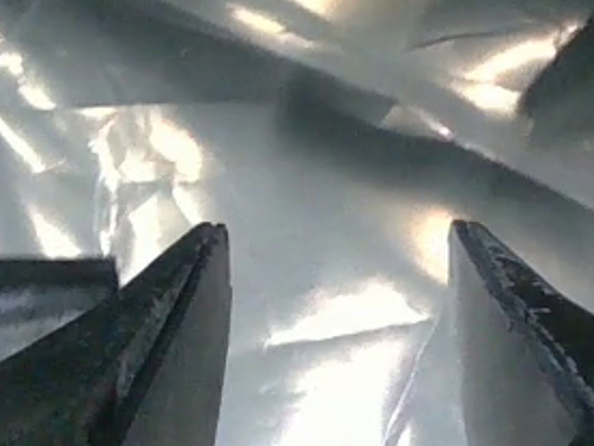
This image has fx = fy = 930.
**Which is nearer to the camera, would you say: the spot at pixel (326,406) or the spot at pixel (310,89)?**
The spot at pixel (310,89)

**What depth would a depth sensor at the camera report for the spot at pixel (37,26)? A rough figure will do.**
About 19 centimeters

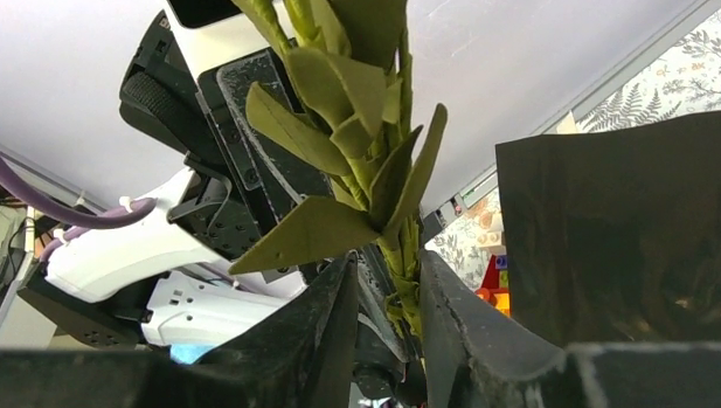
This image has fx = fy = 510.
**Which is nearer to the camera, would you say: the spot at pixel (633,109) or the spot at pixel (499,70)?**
The spot at pixel (633,109)

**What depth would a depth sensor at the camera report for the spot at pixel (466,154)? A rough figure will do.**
About 80 centimeters

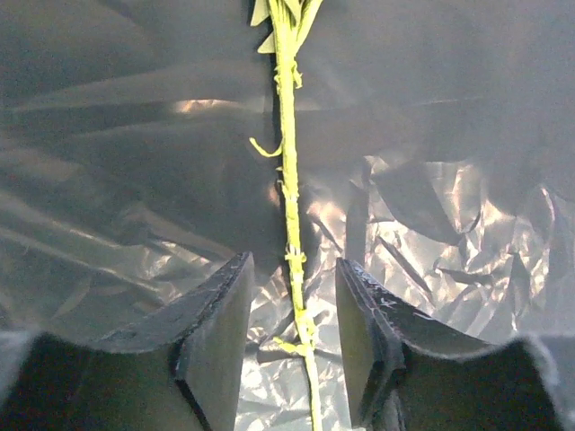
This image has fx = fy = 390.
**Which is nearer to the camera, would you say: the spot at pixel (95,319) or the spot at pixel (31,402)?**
The spot at pixel (31,402)

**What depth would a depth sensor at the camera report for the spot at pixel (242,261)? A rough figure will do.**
About 14 centimeters

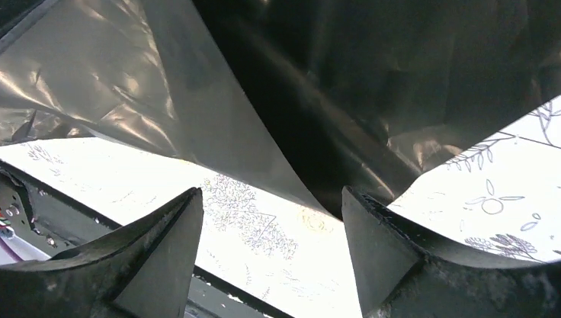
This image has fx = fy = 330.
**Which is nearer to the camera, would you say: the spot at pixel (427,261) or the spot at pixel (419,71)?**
The spot at pixel (427,261)

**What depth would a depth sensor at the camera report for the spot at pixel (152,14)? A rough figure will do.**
About 18 centimeters

